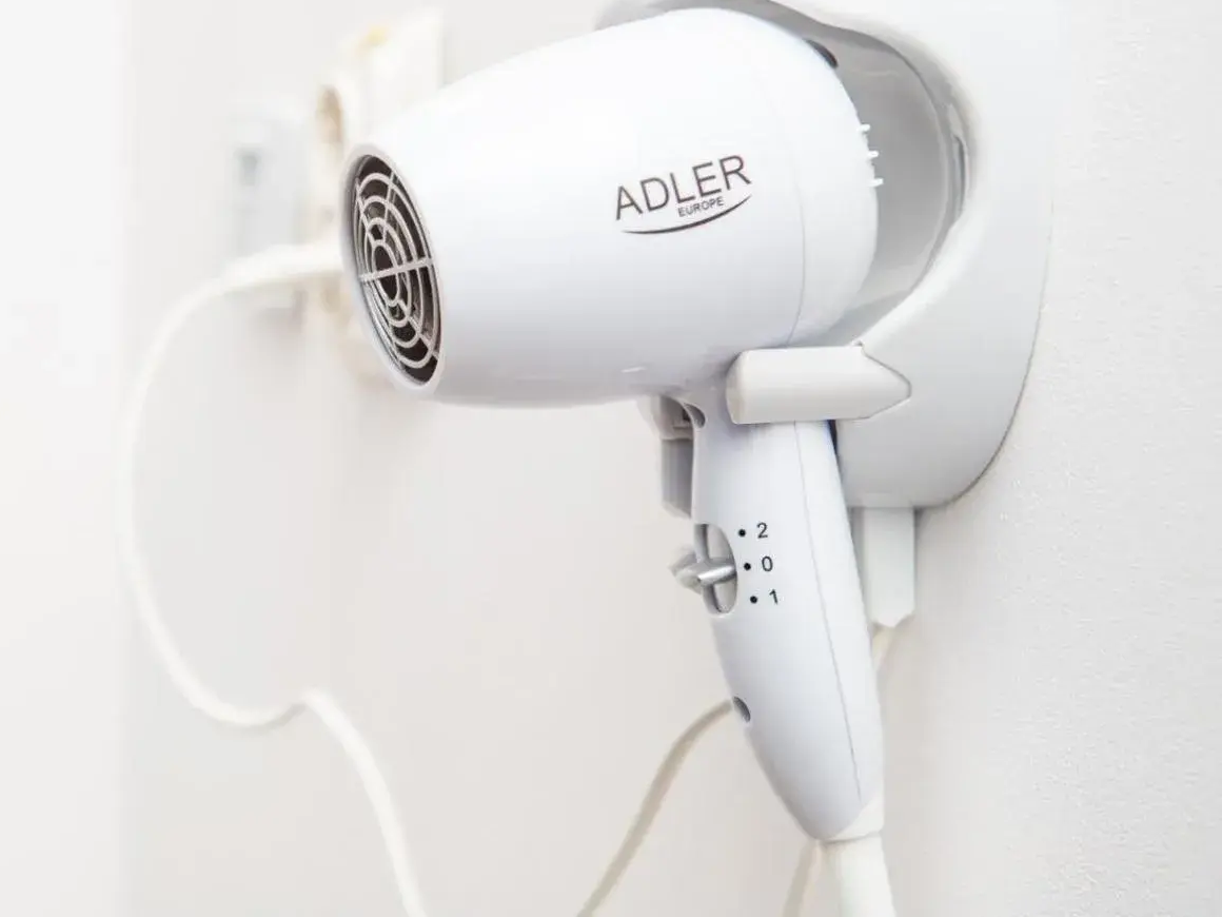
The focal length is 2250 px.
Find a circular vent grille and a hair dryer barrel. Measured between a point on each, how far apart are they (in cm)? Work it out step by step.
Circular vent grille: pixel (395, 270), depth ≈ 60.1 cm
Hair dryer barrel: pixel (612, 213), depth ≈ 56.9 cm
Gap across the image ≈ 5.6 cm
Depth gap = 60.1 - 56.9 = 3.2 cm
Straight-line distance = sqrt(gap across the image^2 + depth gap^2) = sqrt(5.6^2 + 3.2^2) = 6.4 cm
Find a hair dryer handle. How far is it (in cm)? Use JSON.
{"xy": [789, 618], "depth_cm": 60.5}
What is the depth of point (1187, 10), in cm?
55.8
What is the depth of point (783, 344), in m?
0.598
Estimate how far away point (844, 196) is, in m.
0.582
